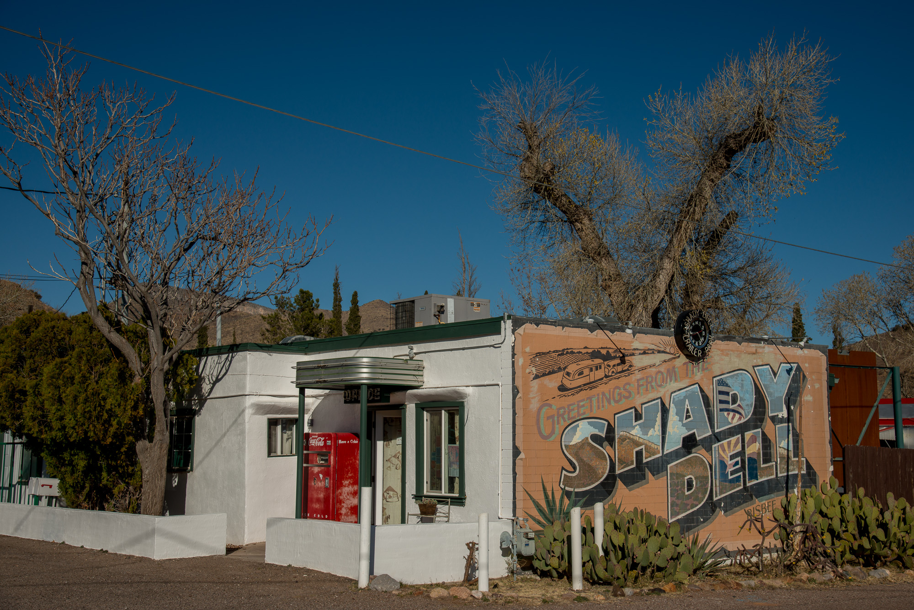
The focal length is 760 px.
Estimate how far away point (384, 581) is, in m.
8.80
